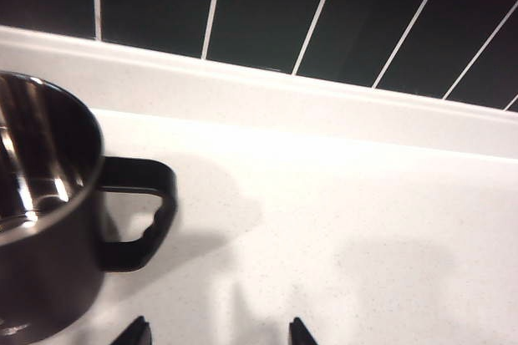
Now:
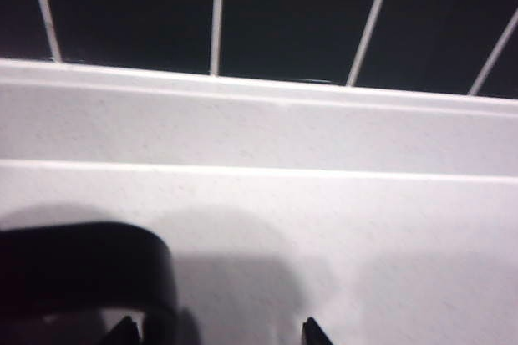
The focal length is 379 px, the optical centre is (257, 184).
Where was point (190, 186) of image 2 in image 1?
[181, 134]
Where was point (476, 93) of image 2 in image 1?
[377, 86]
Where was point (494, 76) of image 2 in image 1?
[388, 76]
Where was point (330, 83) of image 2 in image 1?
[280, 71]
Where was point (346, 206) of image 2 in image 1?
[285, 156]
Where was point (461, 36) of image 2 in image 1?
[366, 49]
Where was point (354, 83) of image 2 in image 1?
[297, 73]
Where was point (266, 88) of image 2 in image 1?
[237, 71]
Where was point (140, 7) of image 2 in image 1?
[160, 12]
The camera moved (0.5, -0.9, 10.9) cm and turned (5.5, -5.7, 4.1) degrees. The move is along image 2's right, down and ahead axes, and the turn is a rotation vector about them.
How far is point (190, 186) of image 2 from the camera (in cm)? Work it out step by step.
Match in image 1: (181, 134)
Lens distortion: small
With the camera's turn undone = (181, 134) rotated by (-5.5, 5.7, -4.1) degrees = (218, 175)
Disparity in x = 218 - 190 = 28 px
Pixels from centre = 218 - 257 = -39 px
Depth = (focal length · move right - pixels from centre · move ahead) / disparity = (379 · 0.5 - (-39) · 10.9) / 28 = (189.5 - (-425.1)) / 28 = 614.6 / 28 = 21.9 cm
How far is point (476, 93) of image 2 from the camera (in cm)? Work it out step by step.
Match in image 1: (377, 86)
Lens distortion: small
With the camera's turn undone = (377, 86) rotated by (-5.5, 5.7, -4.1) degrees = (411, 111)
Disparity in x = 411 - 476 = -65 px
Pixels from centre = 411 - 257 = 154 px
Depth = (focal length · move right - pixels from centre · move ahead) / disparity = (379 · 0.5 - 154 · 10.9) / (-65) = (189.5 - 1678.6) / (-65) = -1489.1 / (-65) = 22.9 cm
